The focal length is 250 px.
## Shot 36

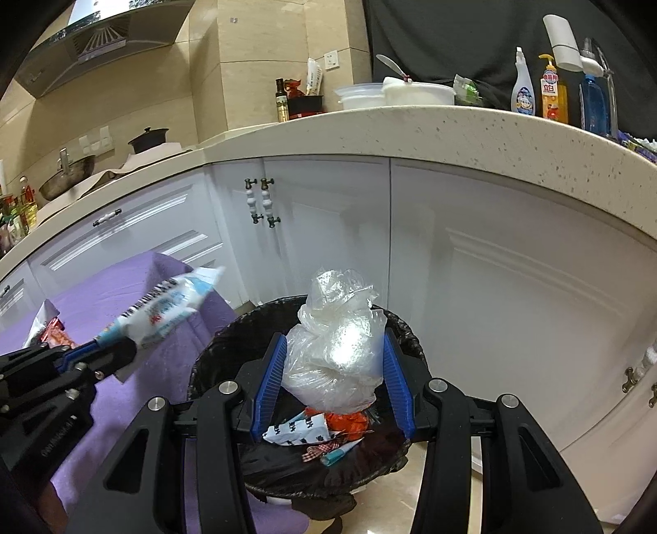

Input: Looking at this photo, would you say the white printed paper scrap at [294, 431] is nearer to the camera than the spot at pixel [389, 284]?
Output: Yes
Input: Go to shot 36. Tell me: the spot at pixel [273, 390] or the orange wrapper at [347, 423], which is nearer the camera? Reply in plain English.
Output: The closer one is the spot at pixel [273, 390].
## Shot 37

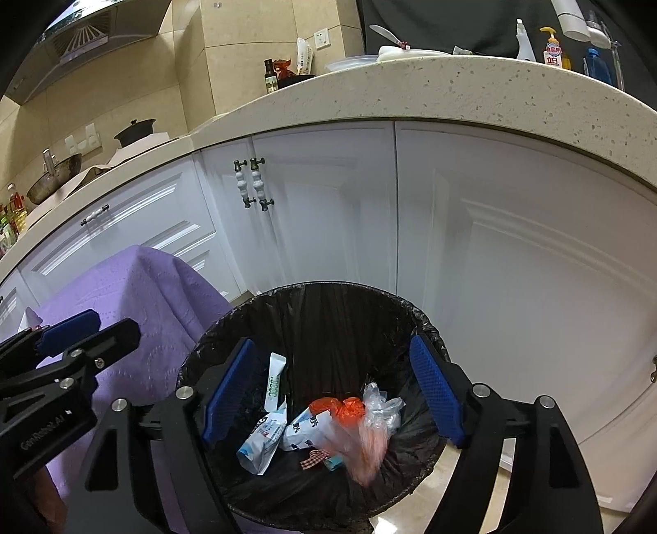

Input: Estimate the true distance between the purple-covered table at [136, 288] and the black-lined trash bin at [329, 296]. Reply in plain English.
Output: It's about 27.5 centimeters.
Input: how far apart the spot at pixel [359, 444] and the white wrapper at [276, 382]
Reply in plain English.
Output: I'd say 14.2 centimeters.
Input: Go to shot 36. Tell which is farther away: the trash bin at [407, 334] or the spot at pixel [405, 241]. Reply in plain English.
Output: My answer is the spot at pixel [405, 241].
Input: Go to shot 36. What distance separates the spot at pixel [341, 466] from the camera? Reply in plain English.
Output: 24.6 centimeters from the camera.
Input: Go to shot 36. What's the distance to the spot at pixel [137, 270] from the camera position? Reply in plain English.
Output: 34.8 centimeters, roughly.
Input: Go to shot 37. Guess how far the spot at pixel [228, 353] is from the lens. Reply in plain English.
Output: Roughly 28.5 centimeters.
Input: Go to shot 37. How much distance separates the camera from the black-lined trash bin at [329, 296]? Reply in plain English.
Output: It's 31.0 centimeters away.
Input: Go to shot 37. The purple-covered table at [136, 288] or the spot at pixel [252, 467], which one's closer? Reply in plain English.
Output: The spot at pixel [252, 467] is closer.
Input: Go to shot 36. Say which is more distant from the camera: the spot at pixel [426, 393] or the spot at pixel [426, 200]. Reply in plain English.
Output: I think the spot at pixel [426, 200].
